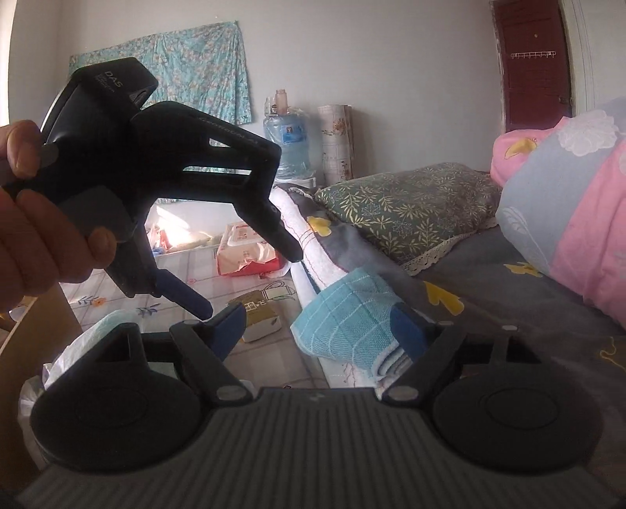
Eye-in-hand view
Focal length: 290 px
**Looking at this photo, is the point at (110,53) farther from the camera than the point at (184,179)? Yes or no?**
yes

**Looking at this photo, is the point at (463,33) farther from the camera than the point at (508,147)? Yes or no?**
yes

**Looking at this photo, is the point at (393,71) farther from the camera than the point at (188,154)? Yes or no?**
yes

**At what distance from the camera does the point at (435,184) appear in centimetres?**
~57.2 cm

